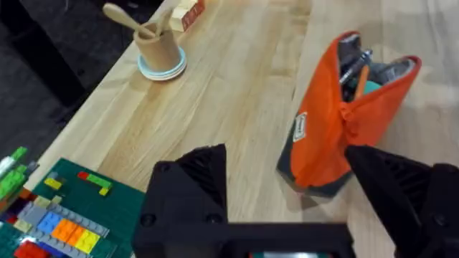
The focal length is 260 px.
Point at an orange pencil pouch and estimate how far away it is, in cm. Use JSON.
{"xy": [340, 120], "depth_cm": 26.7}
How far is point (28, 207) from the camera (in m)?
0.237
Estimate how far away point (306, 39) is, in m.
0.485
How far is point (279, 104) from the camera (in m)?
0.402
